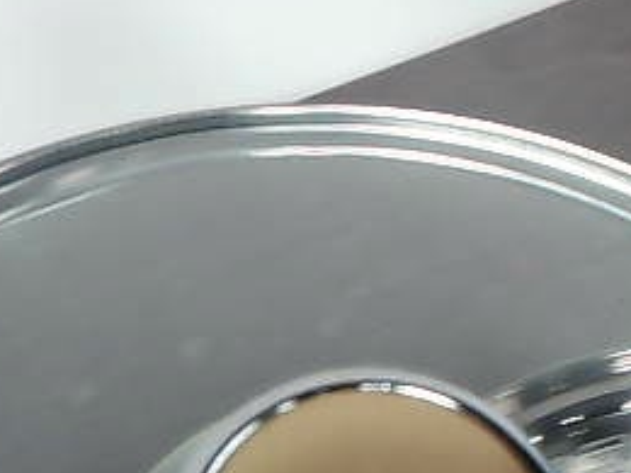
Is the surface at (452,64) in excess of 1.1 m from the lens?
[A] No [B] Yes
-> [A]
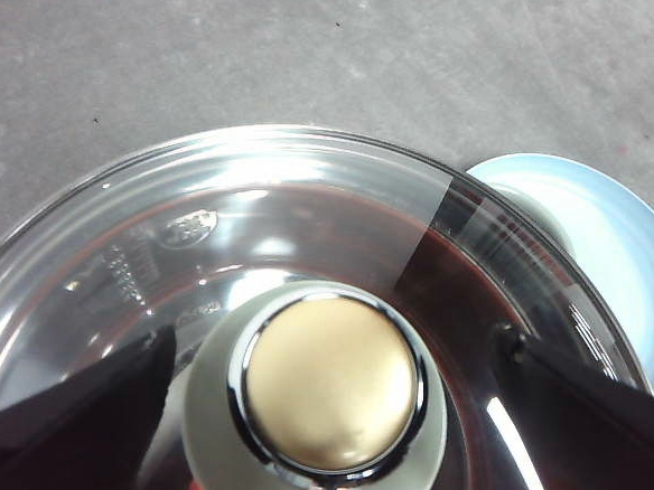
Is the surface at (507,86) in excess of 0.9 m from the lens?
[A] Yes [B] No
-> [B]
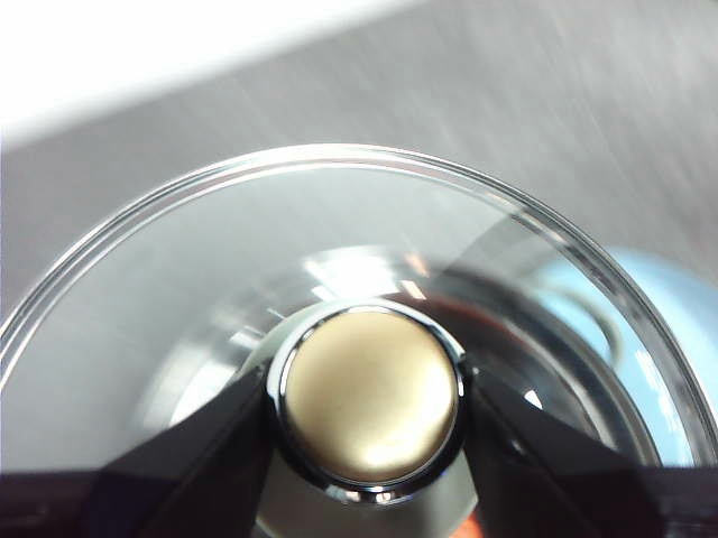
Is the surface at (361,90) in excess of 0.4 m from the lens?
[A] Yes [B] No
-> [A]
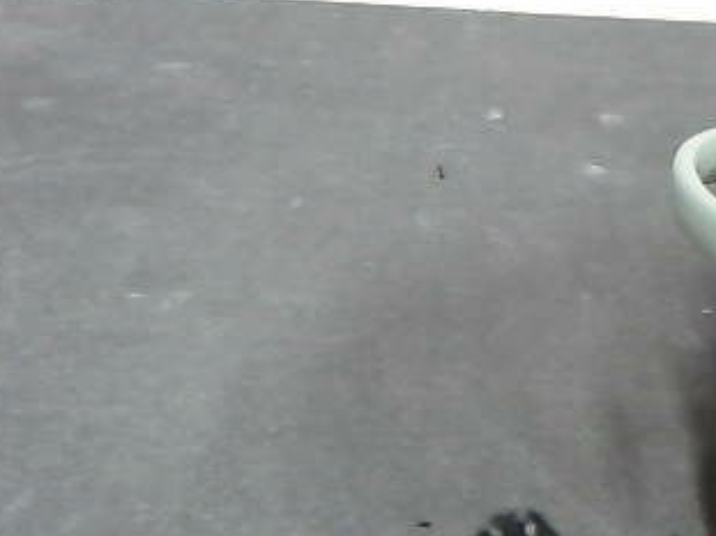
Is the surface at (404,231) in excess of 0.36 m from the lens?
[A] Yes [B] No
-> [A]
